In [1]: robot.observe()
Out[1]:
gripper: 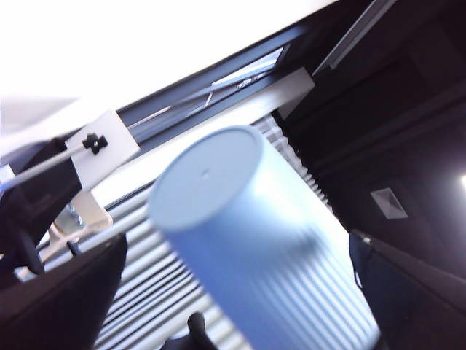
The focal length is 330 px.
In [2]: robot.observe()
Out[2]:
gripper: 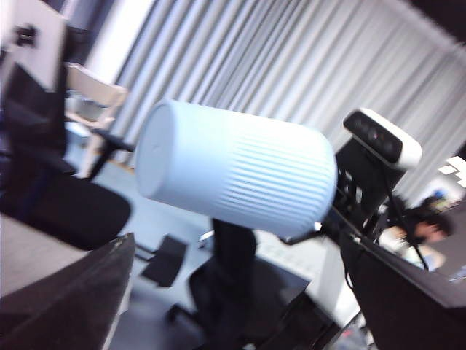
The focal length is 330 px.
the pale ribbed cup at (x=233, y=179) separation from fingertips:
8 cm.
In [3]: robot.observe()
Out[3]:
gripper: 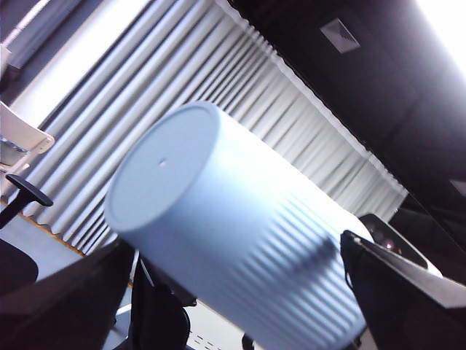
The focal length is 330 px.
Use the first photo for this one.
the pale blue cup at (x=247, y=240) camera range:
13 cm.
